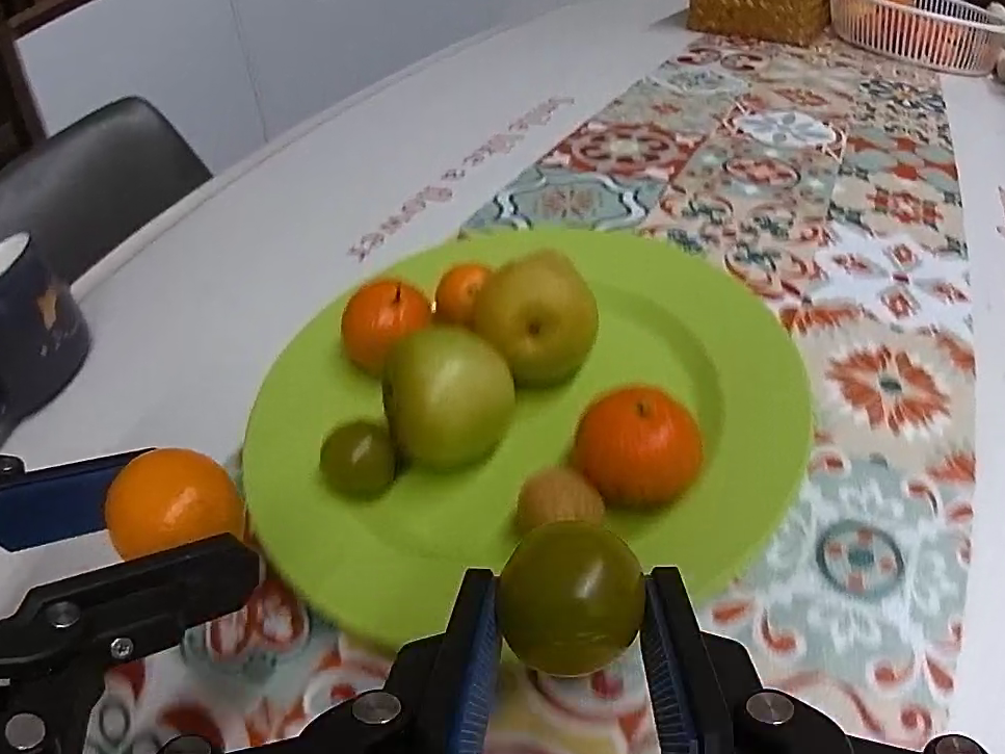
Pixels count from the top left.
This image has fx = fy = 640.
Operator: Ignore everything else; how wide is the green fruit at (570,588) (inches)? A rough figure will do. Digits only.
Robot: 1
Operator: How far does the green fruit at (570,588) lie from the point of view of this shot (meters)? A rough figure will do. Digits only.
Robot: 0.11
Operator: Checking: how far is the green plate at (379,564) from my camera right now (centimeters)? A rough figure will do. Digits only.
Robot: 20
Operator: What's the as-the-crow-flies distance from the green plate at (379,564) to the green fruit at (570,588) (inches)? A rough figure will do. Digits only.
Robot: 4
